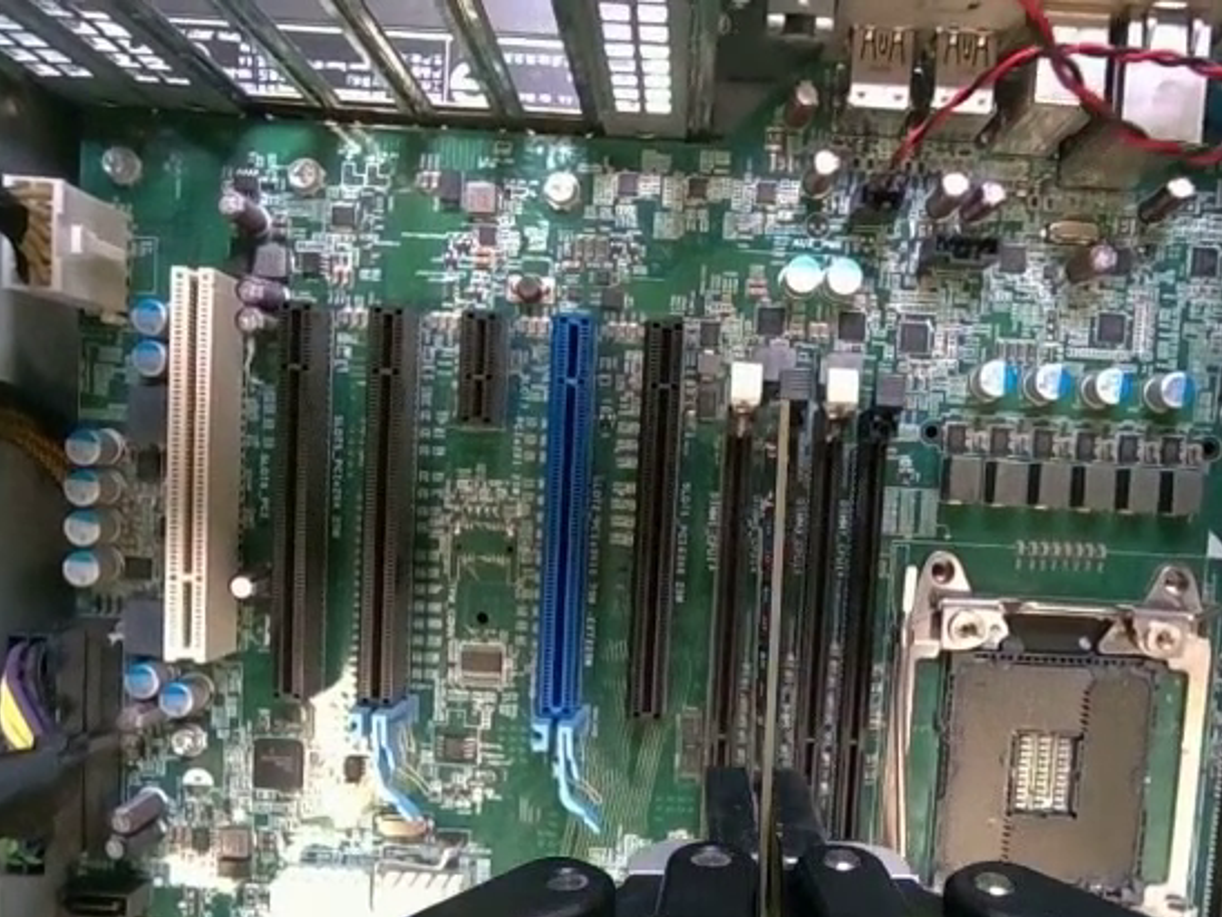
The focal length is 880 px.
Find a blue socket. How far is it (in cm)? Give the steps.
Pixel: (569, 525)
Edges: (564, 315), (564, 806)
Size in the image = 806 - 315 = 491 px
Physical size ≈ 10.7 cm
Distance from the camera = focal length · physical size / size in the image = 880 · 10.7 / 491 = 19.2 cm
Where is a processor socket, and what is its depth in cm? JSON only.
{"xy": [1055, 748], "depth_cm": 20.8}
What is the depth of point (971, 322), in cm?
20.1
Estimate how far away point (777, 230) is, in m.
0.199
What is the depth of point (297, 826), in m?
0.207
